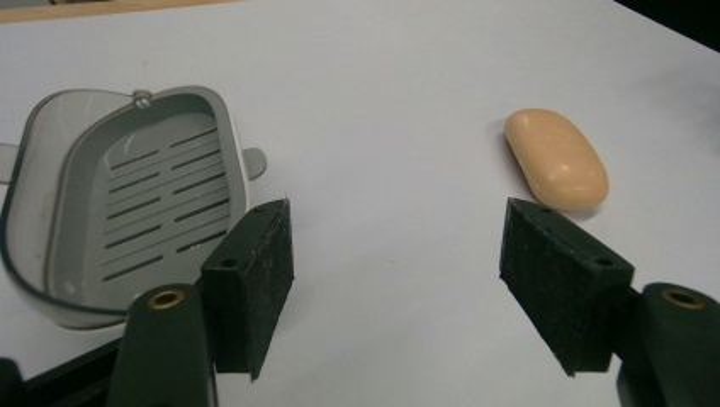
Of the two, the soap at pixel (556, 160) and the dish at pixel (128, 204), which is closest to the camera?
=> dish
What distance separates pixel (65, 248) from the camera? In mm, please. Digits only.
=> 154
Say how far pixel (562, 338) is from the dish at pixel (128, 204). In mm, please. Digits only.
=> 181
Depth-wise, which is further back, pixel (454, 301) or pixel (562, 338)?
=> pixel (454, 301)
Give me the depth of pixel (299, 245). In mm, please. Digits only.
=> 204
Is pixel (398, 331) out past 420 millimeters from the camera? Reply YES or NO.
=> NO
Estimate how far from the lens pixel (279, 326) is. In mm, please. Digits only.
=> 174
